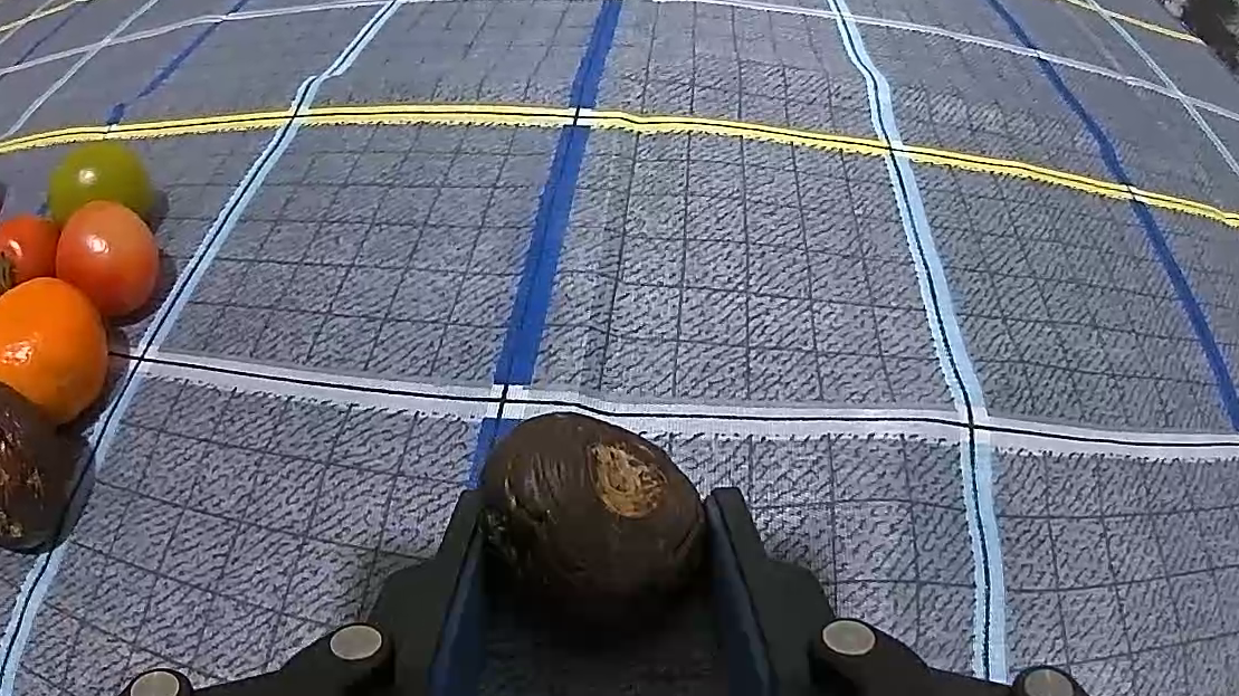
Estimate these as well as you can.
farther from lens, the dark brown wrinkled fruit at x=593, y=522 or the green tomato: The green tomato.
gripper opening for the dark brown wrinkled fruit at x=593, y=522: 38 millimetres.
